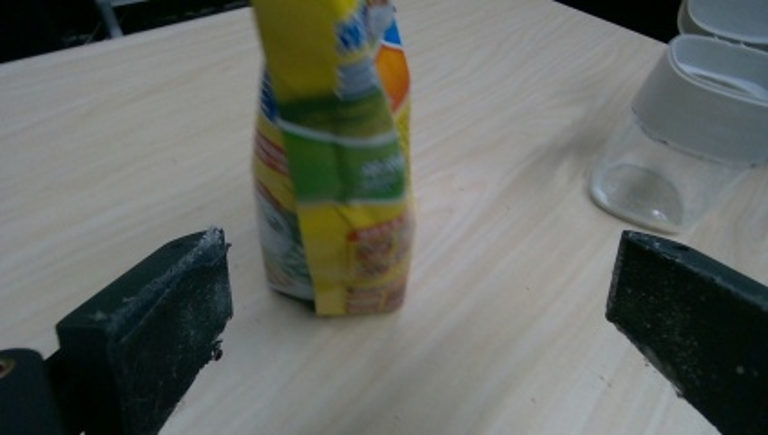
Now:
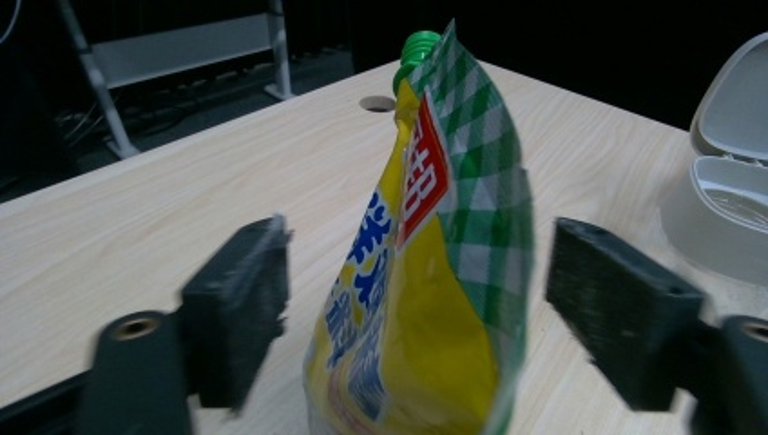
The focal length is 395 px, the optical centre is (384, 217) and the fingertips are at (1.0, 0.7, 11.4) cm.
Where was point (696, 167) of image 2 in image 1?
[675, 48]
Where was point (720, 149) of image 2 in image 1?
[707, 31]
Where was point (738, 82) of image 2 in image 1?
out of view
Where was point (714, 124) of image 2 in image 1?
[703, 4]
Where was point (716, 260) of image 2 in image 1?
[691, 135]
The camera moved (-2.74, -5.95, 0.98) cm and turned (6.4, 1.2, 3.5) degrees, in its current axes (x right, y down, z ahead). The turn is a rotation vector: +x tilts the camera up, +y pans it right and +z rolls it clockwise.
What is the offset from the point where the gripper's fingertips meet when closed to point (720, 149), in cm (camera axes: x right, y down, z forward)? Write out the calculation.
In image 1: (707, 31)
Lens distortion: small
Without the rotation = (707, 31) rotated by (-6.4, -1.2, -3.5) degrees = (669, 67)
Parallax in y = 67 - 149 = -82 px
Pixels from centre = 67 - 217 = -150 px
Depth = (focal length * move down - pixels from centre * move ahead) / parallax = (395 * (-5.95) - (-150) * 0.98) / (-82) = (-2350.25 - (-147)) / (-82) = -2203.25 / (-82) = 26.9 cm
Right of the camera: about 23.2 cm
Down from the camera: about -4.7 cm
Offset = (right, down, depth) - fingertips = (23.2, -4.7, 26.9) - (1.0, 0.7, 11.4) = (22.2, -5.4, 15.5) cm
Between the fingers? no
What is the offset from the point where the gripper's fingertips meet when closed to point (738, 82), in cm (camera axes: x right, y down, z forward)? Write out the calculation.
In image 1: out of view, so can't triangulate
Depth: about 24.5 cm
Right of the camera: about 22.2 cm
Down from the camera: about -8.5 cm
Offset = (right, down, depth) - fingertips = (22.2, -8.5, 24.5) - (1.0, 0.7, 11.4) = (21.2, -9.2, 13.1) cm
Between the fingers? no
